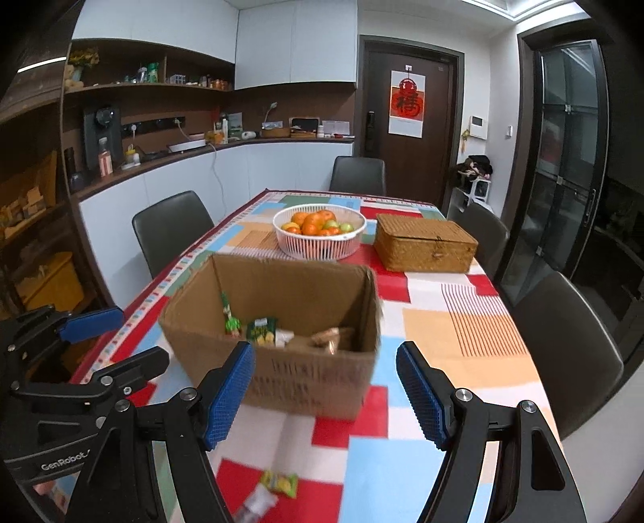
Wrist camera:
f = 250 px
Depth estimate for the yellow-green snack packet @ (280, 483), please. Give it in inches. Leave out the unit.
8.0

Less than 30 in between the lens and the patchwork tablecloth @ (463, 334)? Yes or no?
Yes.

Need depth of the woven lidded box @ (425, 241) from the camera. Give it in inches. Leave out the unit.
21.6

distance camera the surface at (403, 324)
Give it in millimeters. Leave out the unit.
445

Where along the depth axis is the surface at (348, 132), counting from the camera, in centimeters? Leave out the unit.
191.1

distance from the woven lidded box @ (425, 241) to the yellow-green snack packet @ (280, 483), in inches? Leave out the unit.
21.6

